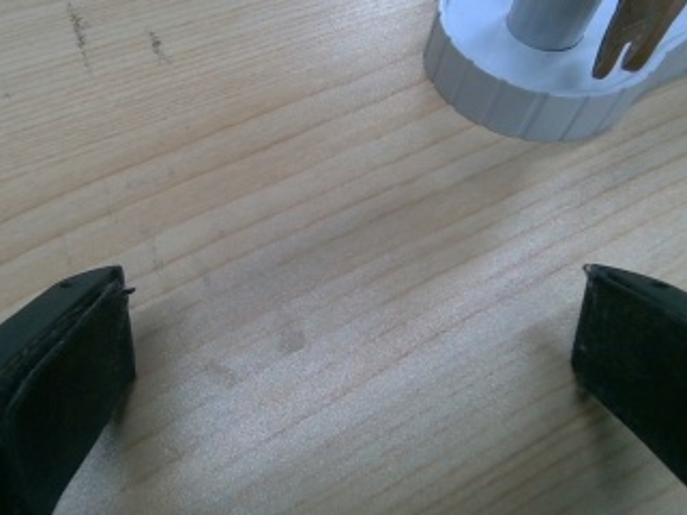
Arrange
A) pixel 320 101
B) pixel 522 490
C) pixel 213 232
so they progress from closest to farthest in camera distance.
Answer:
pixel 522 490, pixel 213 232, pixel 320 101

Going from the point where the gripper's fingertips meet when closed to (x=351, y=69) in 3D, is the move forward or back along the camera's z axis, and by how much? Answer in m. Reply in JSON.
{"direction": "forward", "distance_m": 0.021}

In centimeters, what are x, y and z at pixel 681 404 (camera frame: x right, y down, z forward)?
(4.8, 2.1, 7.0)

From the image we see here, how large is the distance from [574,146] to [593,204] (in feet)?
0.059

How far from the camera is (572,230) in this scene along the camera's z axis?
0.377 ft

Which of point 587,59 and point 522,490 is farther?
point 587,59

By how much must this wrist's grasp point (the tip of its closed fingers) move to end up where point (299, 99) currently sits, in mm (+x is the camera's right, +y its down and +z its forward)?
(-11, -51, 15)

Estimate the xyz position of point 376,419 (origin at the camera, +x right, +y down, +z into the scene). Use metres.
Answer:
(0.006, 0.032, 0.092)

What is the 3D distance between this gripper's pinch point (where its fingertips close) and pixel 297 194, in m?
0.025

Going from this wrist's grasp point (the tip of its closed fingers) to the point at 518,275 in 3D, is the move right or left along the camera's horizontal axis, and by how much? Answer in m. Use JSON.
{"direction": "right", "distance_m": 0.040}

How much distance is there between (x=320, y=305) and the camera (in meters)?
0.102

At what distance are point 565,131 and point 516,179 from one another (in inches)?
0.75

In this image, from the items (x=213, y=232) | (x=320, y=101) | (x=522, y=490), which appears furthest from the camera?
(x=320, y=101)

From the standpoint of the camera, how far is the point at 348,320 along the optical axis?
0.101m

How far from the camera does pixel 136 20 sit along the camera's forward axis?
0.461ft

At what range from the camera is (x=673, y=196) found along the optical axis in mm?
122

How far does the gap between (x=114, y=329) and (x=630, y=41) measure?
0.395 feet

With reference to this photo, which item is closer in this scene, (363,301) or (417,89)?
(363,301)

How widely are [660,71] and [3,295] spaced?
173mm

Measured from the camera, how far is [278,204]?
0.113 meters

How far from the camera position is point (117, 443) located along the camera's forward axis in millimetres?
86

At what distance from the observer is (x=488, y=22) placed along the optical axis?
12.7 centimetres

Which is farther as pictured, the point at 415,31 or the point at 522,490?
the point at 415,31

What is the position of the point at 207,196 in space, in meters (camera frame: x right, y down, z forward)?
(-0.034, -0.015, 0.113)

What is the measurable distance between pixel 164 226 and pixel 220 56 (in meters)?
0.059

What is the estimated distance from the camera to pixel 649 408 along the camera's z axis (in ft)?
0.247

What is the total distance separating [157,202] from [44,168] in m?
0.033
